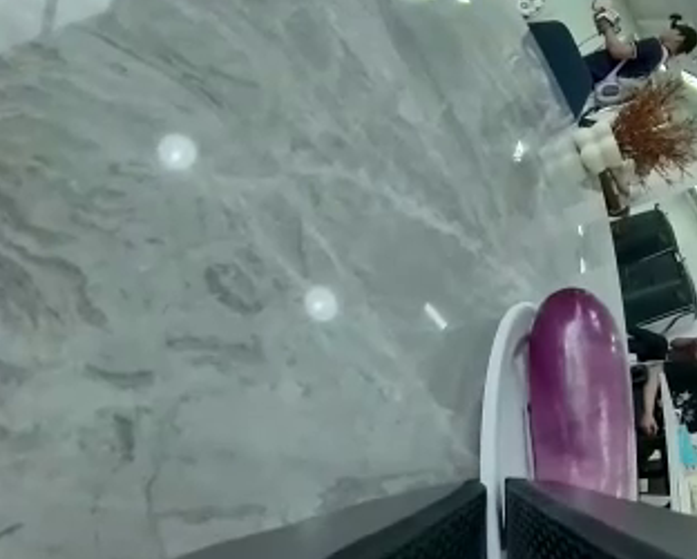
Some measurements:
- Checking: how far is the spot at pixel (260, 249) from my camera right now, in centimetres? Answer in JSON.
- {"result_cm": 9.9}
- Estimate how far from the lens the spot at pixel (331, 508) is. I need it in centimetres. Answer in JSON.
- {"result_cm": 8.3}
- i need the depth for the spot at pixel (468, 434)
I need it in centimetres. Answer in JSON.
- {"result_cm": 12.5}
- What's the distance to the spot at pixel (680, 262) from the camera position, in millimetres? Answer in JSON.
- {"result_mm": 2113}
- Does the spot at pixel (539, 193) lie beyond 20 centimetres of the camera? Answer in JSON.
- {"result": true}
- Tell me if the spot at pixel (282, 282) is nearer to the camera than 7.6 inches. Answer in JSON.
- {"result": true}
